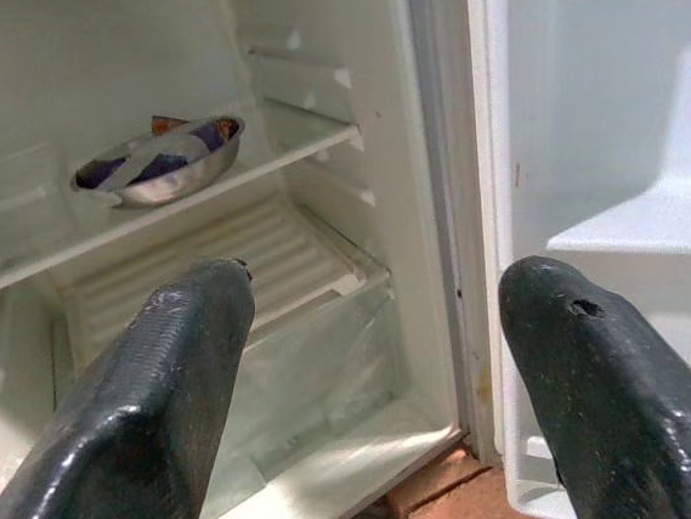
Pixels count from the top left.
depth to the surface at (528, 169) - 30.7 cm
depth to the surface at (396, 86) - 41.1 cm
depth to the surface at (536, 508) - 49.6 cm
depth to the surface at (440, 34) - 35.0 cm
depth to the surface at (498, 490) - 60.3 cm
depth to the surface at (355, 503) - 57.9 cm
